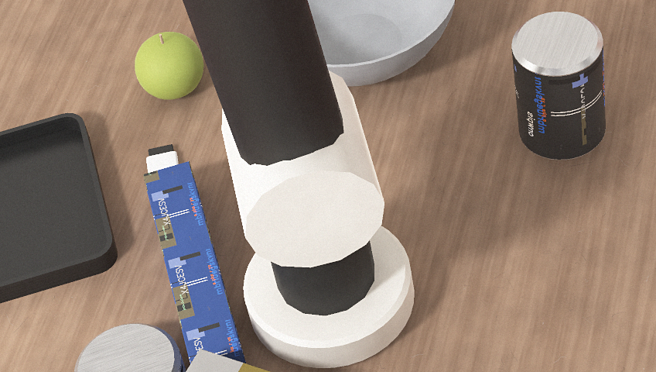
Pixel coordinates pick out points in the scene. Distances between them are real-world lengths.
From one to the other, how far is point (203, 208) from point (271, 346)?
16.7cm

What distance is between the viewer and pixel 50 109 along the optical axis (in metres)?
1.62

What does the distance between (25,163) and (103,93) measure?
10.3 centimetres

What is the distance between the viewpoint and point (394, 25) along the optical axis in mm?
1628

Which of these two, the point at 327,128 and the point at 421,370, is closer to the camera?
the point at 327,128

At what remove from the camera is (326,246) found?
129.3 centimetres

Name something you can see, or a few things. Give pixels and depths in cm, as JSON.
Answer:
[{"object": "bowl", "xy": [377, 35], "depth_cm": 162.2}, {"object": "box", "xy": [192, 263], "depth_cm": 143.0}]

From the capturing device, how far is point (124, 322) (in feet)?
4.75

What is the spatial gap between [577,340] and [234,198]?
0.33 meters

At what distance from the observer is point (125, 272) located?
1483 millimetres

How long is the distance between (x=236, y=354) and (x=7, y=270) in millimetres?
246

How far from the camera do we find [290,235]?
127.6 cm

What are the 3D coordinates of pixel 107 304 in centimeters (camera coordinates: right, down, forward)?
(-18.3, 9.8, 146.3)

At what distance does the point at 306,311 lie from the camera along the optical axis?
138.0 centimetres

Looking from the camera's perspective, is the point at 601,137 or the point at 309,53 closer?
the point at 309,53

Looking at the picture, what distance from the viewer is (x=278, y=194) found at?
124.2cm

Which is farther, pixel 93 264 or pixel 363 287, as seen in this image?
pixel 93 264

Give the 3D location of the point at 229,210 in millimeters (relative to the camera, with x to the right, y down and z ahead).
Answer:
(-85, 21, 1512)
